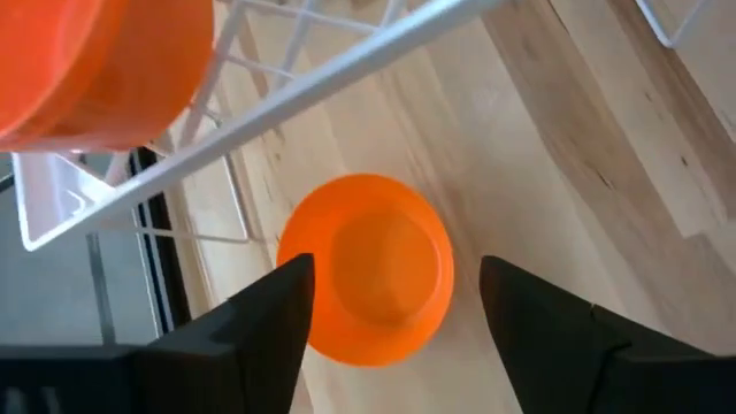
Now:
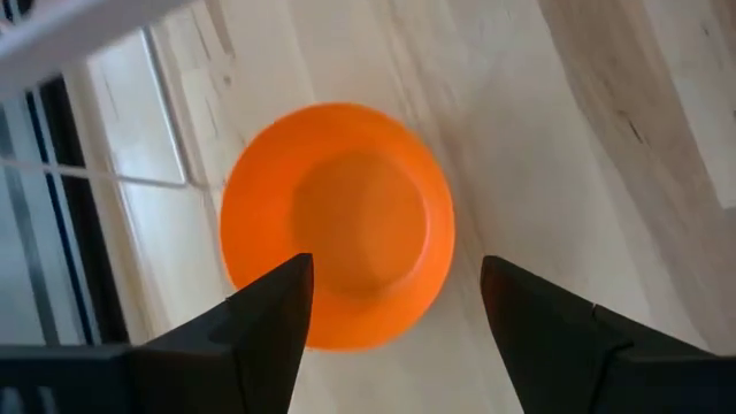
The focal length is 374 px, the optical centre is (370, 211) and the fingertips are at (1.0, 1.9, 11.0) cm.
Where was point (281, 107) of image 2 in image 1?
[318, 176]
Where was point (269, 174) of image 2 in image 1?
[312, 230]
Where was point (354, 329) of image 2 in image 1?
[384, 350]
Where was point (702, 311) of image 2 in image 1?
[680, 326]
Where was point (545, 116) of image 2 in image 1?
[527, 170]
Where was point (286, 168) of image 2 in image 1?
[324, 225]
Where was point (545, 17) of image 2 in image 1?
[519, 92]
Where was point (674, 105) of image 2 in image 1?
[630, 154]
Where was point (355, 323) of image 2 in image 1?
[385, 345]
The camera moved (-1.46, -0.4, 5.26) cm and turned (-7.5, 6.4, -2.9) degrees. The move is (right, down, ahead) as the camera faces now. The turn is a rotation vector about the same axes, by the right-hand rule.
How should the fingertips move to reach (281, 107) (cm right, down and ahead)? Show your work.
Same point in image 1: (318, 176)
Lens distortion: small
With the camera's turn undone = (318, 176) rotated by (7.5, -6.4, 2.9) degrees = (276, 121)
Parallax in y = 121 - 107 = 14 px
Pixels from centre = 121 - 211 = -90 px
Depth = (focal length * move down - pixels from centre * move ahead) / parallax = (374 * (-0.4) - (-90) * 5.26) / 14 = (-149.6 - (-473.4)) / 14 = 323.8 / 14 = 23.1 cm
Right of the camera = (x - centre x) * depth / focal length = (281 - 370) * 23.1 / 374 = -5.5 cm
Down from the camera = (y - centre y) * depth / focal length = (107 - 211) * 23.1 / 374 = -6.4 cm
Offset = (right, down, depth) - fingertips = (-5.5, -6.4, 23.1) - (1.0, 1.9, 11.0) = (-6.5, -8.3, 12.1) cm
If I closed now, would that point be between the fingertips? no
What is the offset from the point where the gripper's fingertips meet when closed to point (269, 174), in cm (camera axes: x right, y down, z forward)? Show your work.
Same point in image 1: (312, 230)
Lens distortion: small
With the camera's turn undone = (312, 230) rotated by (7.5, -6.4, 2.9) degrees = (268, 177)
Parallax in y = 177 - 174 = 3 px, too small to triangulate
Depth by eye: about 20.1 cm
Right of the camera = (x - centre x) * depth / focal length = (269 - 370) * 20.1 / 374 = -5.4 cm
Down from the camera = (y - centre y) * depth / focal length = (174 - 211) * 20.1 / 374 = -2.0 cm
Offset = (right, down, depth) - fingertips = (-5.4, -2.0, 20.1) - (1.0, 1.9, 11.0) = (-6.4, -3.9, 9.1) cm
If I closed now, would that point be between the fingertips? no
